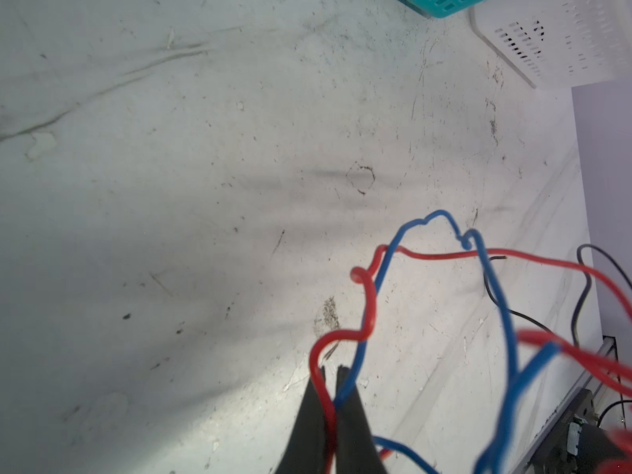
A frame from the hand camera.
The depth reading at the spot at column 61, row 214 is 4.0in.
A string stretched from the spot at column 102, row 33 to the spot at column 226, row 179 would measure 2.7in.
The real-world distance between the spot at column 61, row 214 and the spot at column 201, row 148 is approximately 2.2in.
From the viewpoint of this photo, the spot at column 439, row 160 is 8.9in away.
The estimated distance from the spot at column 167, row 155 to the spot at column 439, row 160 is 8.1in.
